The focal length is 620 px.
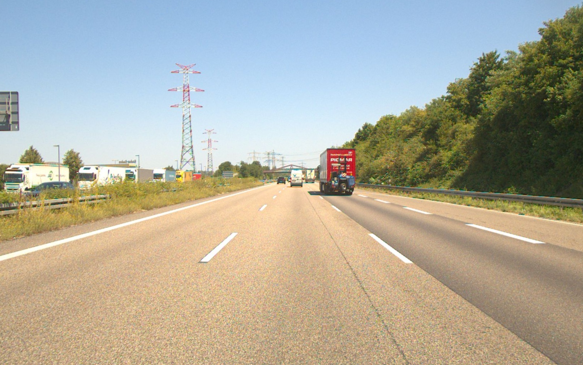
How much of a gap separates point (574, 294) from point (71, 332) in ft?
20.5

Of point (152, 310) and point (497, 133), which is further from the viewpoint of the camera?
point (497, 133)

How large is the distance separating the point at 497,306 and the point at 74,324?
4.79 m

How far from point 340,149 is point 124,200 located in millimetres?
29484

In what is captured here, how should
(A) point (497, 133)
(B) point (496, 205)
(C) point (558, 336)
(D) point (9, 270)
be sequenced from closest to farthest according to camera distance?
(C) point (558, 336) < (D) point (9, 270) < (B) point (496, 205) < (A) point (497, 133)

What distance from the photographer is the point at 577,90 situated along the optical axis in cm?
2991

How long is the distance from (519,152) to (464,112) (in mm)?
26300

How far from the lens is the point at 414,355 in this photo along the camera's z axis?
539 cm

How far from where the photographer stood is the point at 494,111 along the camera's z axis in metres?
43.1

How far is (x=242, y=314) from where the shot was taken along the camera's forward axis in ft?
23.2

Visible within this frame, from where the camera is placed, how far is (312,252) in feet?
41.9

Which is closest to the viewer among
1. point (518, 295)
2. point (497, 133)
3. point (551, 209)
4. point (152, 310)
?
point (152, 310)

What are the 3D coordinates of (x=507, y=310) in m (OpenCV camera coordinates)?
(2.52, 1.42, 7.18)

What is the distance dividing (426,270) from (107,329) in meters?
5.74

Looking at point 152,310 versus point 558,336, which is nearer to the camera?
point 558,336

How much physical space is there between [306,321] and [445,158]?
51314 mm

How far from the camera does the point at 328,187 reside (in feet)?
179

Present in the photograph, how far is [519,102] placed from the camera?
131ft

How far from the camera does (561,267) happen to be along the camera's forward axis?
34.5 feet

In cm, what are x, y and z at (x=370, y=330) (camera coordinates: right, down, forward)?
(78, 140, 616)

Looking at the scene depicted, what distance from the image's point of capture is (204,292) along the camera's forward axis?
822cm

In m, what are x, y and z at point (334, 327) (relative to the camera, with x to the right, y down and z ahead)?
(0.44, 1.41, 6.37)
